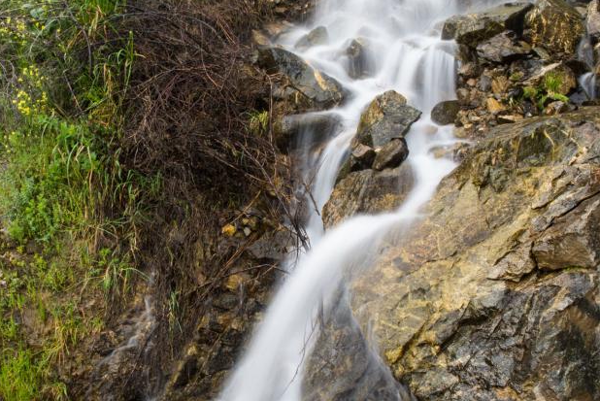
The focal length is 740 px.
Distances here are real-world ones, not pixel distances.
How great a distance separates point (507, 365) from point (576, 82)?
2501 mm

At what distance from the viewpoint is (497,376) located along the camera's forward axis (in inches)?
146

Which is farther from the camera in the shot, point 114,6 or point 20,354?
point 114,6

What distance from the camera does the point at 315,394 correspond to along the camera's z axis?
4.28 metres

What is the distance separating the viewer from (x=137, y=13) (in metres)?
5.53

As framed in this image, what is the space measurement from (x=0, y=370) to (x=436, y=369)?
104 inches

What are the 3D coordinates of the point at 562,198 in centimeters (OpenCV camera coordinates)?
(132, -1, 397)

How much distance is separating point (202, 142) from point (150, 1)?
4.60 feet

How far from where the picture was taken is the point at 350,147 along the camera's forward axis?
5213 millimetres

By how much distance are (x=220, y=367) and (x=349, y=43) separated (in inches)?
123

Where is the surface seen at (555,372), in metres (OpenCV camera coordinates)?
(1.18, 0.80, 3.64)

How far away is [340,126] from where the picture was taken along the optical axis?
5.57 metres

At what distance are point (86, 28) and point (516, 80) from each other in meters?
3.16

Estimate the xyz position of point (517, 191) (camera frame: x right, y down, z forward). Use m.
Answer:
(1.15, -0.05, 4.15)

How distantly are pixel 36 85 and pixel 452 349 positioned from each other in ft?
11.4

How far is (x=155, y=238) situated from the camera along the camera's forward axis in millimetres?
4996

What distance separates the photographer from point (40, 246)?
16.2 feet

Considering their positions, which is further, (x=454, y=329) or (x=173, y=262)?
(x=173, y=262)

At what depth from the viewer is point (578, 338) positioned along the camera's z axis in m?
3.69

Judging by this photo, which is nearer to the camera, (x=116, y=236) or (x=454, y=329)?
(x=454, y=329)

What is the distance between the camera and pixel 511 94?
5.51 m
